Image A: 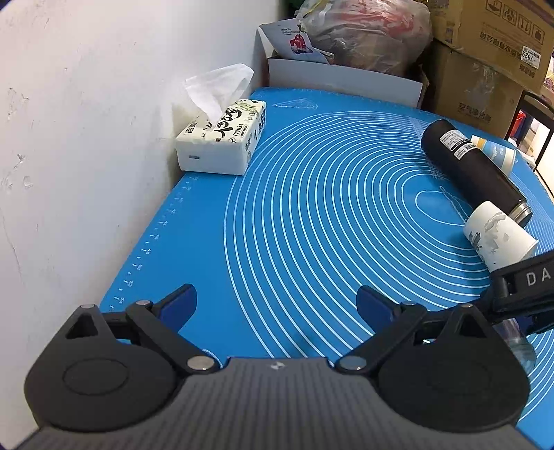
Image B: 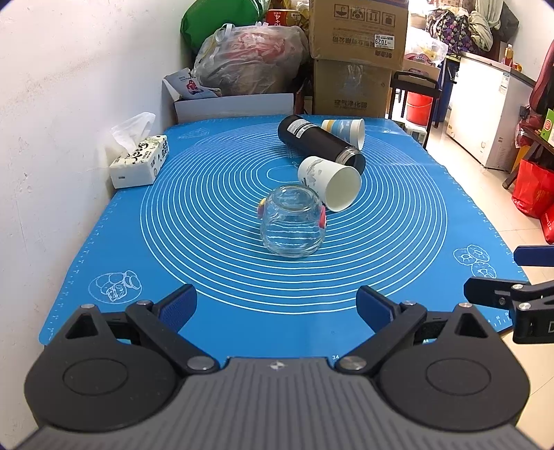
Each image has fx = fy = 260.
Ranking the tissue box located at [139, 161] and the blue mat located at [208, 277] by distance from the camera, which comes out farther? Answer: tissue box
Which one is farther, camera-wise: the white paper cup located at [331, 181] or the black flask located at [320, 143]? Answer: black flask
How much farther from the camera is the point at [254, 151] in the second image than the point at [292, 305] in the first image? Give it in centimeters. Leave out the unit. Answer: 32.1
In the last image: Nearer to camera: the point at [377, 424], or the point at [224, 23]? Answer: point at [377, 424]
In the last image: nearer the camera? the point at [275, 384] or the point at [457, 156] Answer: point at [275, 384]
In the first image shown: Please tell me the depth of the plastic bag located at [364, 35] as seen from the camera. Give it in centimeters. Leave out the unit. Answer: 45.7
